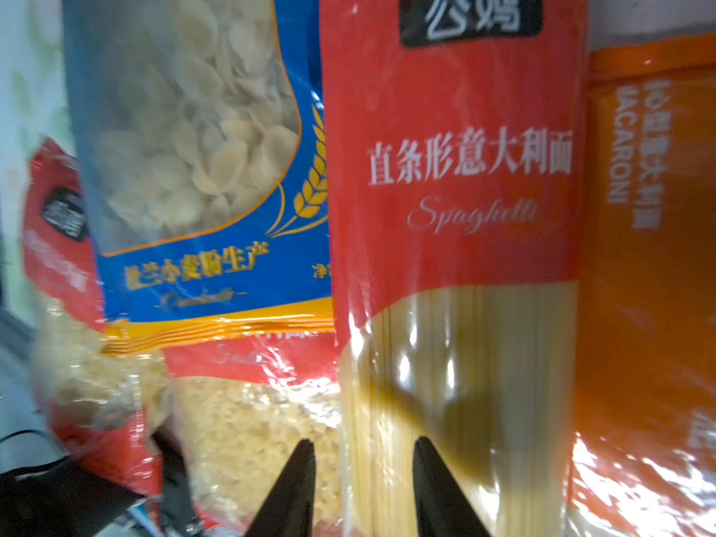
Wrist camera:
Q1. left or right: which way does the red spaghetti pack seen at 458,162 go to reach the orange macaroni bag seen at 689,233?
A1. right

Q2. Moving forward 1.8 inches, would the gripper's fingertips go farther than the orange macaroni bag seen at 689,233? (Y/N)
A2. Y

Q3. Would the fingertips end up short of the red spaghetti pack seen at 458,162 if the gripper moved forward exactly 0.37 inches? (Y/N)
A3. Y

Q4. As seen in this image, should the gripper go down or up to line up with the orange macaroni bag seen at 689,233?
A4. up

